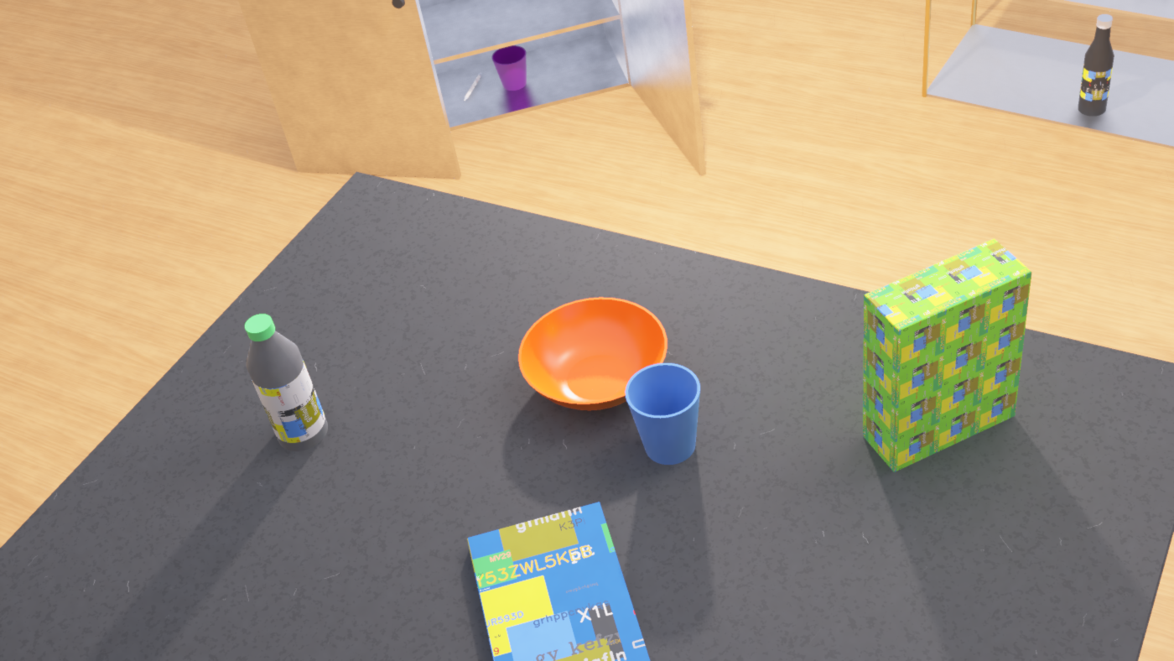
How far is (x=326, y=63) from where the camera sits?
3056 mm

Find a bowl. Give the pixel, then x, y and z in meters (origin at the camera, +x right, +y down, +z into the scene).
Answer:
[590,351], at (0.005, 0.026, 1.661)

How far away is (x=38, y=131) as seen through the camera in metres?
3.601

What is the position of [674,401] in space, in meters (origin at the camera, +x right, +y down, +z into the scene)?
(0.097, 0.079, 1.536)

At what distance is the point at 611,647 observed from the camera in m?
1.346

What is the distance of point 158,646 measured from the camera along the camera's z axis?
1.440 meters

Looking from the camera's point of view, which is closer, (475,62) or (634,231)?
(634,231)

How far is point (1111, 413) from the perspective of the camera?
1.493 meters

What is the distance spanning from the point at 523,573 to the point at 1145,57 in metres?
2.386

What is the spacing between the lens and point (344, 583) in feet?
4.811

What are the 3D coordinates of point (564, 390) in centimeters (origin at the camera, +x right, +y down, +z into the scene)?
(-2.6, 7.0, 162.0)

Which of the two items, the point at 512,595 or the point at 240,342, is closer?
the point at 512,595

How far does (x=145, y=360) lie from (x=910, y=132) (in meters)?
1.743

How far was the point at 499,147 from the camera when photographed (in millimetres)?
3279

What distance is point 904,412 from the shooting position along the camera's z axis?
4.643 feet

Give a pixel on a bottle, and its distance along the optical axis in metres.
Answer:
(283, 386), 1.542 metres

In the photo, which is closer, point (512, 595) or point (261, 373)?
point (512, 595)

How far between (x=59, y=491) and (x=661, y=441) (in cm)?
71.2

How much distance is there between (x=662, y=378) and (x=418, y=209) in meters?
0.552
